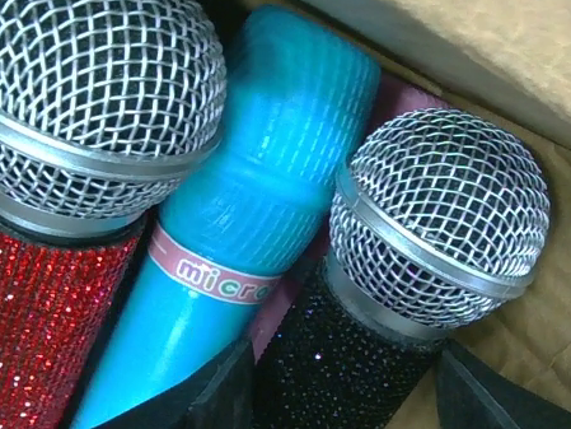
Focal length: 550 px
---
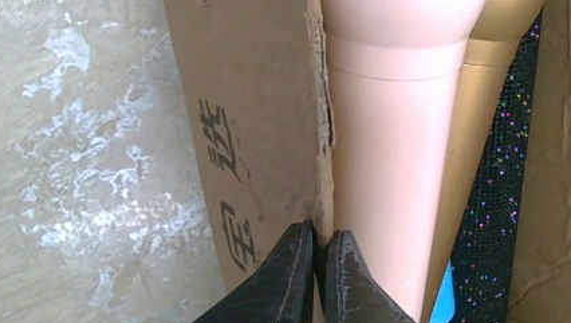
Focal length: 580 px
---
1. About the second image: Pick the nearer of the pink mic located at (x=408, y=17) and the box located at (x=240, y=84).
The pink mic.
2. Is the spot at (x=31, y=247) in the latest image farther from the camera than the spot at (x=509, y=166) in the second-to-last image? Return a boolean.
True
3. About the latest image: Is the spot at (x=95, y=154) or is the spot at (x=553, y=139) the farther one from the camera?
The spot at (x=95, y=154).
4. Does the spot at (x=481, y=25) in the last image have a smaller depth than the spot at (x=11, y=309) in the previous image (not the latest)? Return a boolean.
False
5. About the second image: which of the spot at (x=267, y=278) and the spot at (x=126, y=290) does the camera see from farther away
The spot at (x=126, y=290).
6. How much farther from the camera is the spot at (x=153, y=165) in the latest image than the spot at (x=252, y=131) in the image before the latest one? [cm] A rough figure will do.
17 cm.
